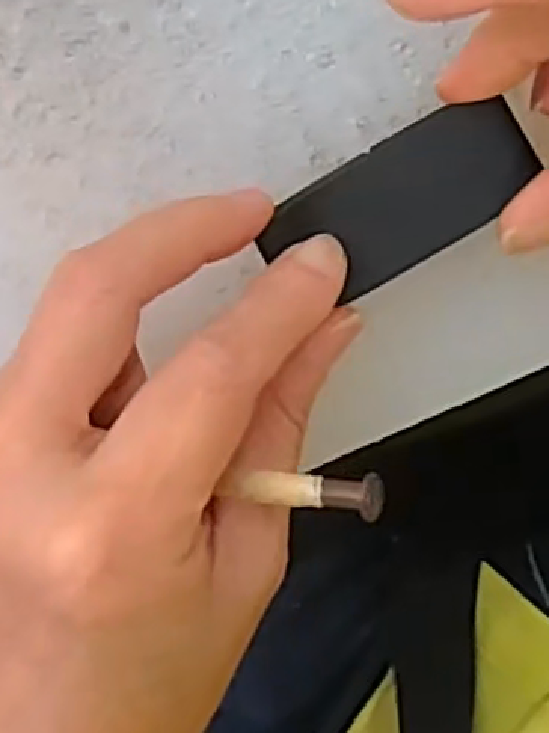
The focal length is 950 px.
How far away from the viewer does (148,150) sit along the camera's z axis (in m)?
0.212

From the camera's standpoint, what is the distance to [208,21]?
0.670ft

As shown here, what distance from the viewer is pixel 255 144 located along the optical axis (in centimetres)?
21.0

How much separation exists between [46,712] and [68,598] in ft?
0.098

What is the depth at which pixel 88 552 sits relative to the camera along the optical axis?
0.160 m

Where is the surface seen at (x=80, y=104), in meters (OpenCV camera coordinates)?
(-0.044, -0.059, 0.210)

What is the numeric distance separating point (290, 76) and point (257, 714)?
0.245 metres

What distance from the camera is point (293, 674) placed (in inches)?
14.19

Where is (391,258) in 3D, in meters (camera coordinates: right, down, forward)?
(0.026, -0.024, 0.208)

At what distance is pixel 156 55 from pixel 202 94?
0.014 meters

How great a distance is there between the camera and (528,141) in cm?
20.2

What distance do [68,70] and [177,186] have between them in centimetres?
3.6

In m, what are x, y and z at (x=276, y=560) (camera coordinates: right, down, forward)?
(0.000, 0.039, 0.205)

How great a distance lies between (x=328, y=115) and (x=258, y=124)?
0.052 feet

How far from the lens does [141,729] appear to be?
0.187 m

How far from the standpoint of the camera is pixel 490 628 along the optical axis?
318 mm

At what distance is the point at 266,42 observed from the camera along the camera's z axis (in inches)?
8.08
